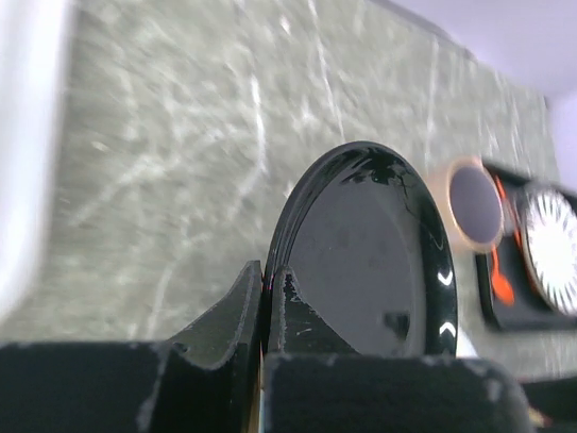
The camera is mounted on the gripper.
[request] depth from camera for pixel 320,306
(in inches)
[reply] about 6.9 inches
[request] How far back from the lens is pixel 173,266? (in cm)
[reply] about 33.5 centimetres
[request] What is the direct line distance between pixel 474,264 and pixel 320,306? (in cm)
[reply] about 45.2 centimetres
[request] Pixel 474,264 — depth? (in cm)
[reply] about 55.8 centimetres
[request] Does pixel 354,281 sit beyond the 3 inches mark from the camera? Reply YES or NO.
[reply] YES
